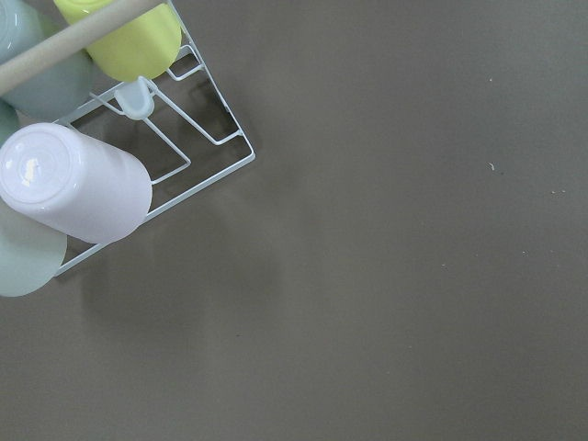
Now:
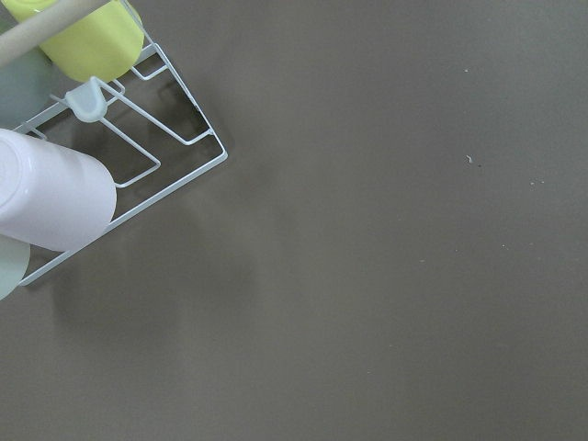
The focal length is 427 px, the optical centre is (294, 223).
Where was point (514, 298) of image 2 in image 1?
[533, 304]
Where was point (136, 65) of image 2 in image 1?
[170, 66]
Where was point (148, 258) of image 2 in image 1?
[175, 254]
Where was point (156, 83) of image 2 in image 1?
[188, 83]
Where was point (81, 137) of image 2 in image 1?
[113, 134]
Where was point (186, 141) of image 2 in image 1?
[217, 141]
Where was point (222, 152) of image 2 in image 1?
[251, 152]
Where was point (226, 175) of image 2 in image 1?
[253, 176]
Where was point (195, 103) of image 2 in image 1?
[225, 104]
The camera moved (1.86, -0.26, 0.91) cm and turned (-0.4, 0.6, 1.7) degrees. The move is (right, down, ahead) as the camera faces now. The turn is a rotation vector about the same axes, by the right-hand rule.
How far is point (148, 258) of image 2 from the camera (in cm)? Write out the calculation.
In image 1: (175, 254)
Lens distortion: small
Corrected for the turn = (175, 254) rotated by (0.4, -0.6, -1.7) degrees = (171, 255)
Disparity in x = 171 − 148 = 23 px
Pixels from centre = 171 − 294 = -123 px
Depth = (focal length × move right − pixels from centre × move ahead) ÷ disparity = (427 × 1.86 − (-123) × 0.91) ÷ 23 = (794.22 − (-111.93)) ÷ 23 = 906.15 ÷ 23 = 39.4 cm
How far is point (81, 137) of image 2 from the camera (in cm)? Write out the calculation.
In image 1: (113, 134)
Lens distortion: small
Corrected for the turn = (113, 134) rotated by (0.4, -0.6, -1.7) degrees = (105, 136)
Disparity in x = 105 − 81 = 24 px
Pixels from centre = 105 − 294 = -189 px
Depth = (focal length × move right − pixels from centre × move ahead) ÷ disparity = (427 × 1.86 − (-189) × 0.91) ÷ 24 = (794.22 − (-171.99)) ÷ 24 = 966.21 ÷ 24 = 40.3 cm
